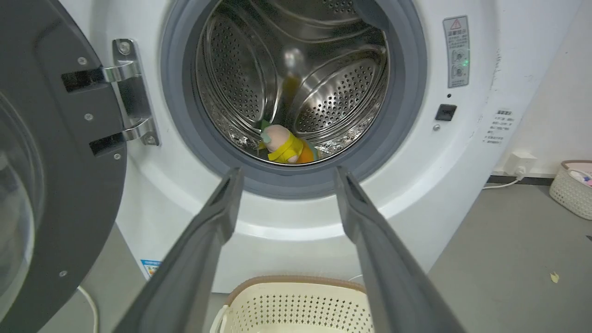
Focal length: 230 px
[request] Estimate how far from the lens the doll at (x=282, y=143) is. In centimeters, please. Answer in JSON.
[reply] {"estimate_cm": 52.4}
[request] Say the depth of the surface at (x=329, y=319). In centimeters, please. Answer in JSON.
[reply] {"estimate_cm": 48.8}
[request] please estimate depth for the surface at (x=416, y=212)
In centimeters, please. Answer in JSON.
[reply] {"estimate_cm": 38.5}
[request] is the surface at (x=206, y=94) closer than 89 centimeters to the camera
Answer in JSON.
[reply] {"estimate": true}
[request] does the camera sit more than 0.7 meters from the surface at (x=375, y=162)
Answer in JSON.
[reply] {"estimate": false}
